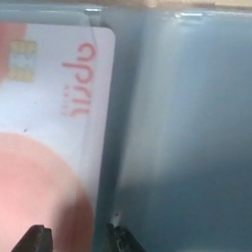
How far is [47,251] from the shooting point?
3.35 inches

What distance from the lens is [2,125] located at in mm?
101

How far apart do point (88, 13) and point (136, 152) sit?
3.9 cm

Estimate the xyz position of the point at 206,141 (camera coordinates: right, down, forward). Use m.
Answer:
(0.019, 0.004, 0.091)

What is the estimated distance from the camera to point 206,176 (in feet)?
0.302

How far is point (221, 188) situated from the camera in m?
0.091

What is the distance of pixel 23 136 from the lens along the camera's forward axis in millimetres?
99

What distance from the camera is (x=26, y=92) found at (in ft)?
0.321

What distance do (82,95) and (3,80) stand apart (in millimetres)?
25

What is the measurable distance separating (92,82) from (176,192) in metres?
0.035

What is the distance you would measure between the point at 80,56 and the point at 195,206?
1.90 inches

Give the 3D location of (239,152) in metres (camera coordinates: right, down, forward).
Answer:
(0.026, 0.006, 0.089)

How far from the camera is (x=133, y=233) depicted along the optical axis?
0.321 feet

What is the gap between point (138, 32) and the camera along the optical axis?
9.3cm
